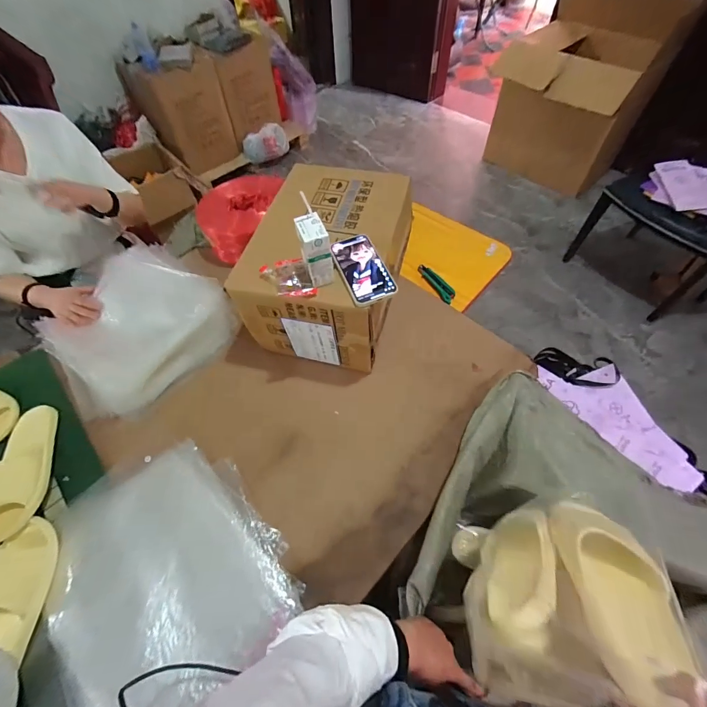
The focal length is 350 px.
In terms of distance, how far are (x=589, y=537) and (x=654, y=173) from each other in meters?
1.469

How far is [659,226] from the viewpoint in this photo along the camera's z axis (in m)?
1.264

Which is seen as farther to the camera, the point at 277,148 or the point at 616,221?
the point at 277,148

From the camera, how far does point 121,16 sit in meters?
1.709

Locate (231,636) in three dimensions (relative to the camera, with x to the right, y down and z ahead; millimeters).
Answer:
(-192, 444, 550)

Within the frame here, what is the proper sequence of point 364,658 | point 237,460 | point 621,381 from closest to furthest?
point 364,658
point 237,460
point 621,381

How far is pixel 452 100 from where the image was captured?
2335 mm

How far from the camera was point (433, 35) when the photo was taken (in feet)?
6.843

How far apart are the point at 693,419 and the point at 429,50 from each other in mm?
2401

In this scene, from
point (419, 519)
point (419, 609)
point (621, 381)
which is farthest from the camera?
point (621, 381)

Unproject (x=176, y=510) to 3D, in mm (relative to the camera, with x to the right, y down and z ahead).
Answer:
(-329, 293, 653)

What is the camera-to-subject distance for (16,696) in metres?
0.504

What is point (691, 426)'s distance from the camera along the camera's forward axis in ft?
4.195

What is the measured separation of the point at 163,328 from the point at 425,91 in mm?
2438

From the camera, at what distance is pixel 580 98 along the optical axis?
152.0cm

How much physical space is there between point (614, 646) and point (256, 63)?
244.8 centimetres

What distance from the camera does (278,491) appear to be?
0.699 meters

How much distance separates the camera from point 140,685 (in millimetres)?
503

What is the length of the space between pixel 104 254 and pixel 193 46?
131.2 centimetres

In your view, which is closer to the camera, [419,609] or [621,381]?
[419,609]

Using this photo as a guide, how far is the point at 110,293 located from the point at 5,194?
365 millimetres

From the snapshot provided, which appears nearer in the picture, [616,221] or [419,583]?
[419,583]

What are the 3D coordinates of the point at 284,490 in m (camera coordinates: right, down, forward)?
(-0.139, 0.275, 0.701)
